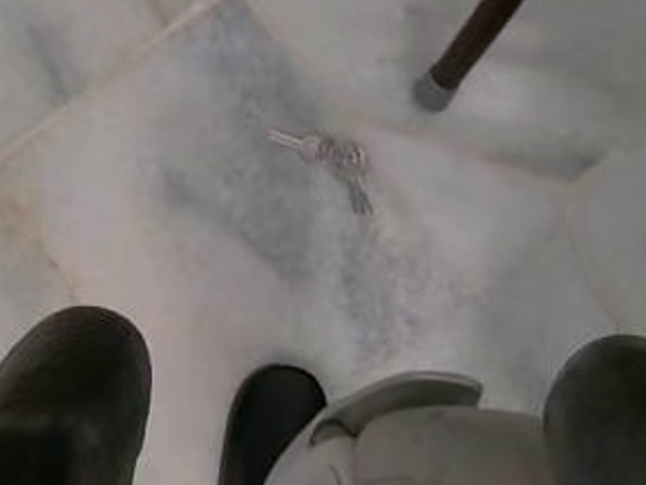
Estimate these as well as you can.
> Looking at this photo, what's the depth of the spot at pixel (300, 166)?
Around 24.5 inches.
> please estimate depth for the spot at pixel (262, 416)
Around 22.7 inches.
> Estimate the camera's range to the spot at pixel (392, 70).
Around 25.0 inches.
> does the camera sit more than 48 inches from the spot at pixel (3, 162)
No.
